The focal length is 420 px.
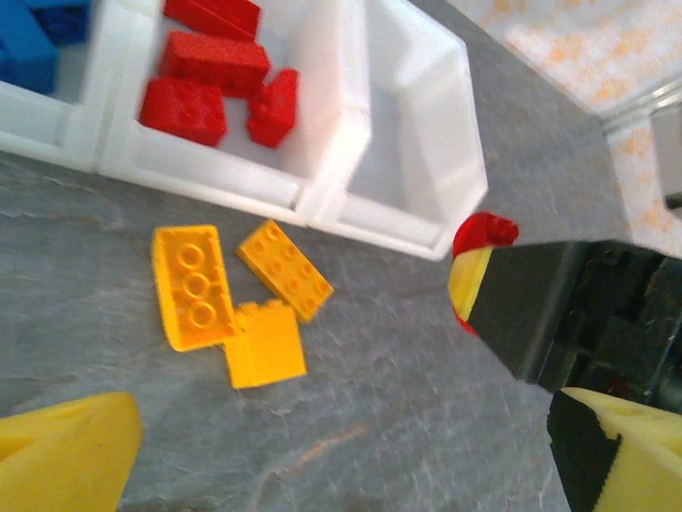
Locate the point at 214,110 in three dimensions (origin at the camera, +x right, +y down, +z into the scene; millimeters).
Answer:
(-73, -88, 251)

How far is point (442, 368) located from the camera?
336 millimetres

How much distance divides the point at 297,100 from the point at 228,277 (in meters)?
0.130

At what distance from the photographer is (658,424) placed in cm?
7.2

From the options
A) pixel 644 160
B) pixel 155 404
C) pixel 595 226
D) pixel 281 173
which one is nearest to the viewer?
pixel 155 404

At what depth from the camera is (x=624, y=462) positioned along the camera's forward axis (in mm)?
69

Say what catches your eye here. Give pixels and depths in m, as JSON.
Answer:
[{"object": "yellow-orange bricks", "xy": [225, 299], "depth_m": 0.227}]

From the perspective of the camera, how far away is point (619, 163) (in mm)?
757

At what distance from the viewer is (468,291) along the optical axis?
190mm

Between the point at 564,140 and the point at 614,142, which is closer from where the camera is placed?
the point at 564,140

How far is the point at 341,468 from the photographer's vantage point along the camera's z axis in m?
0.260

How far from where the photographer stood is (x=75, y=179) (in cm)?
22.1

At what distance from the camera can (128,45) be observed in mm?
177

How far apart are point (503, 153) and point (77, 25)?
0.439m

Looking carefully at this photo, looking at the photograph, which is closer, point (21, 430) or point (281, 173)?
point (21, 430)

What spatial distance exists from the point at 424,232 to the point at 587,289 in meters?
0.158

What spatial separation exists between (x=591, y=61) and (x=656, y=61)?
0.101 metres

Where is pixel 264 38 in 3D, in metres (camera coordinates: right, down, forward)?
(-0.055, -0.169, 0.323)
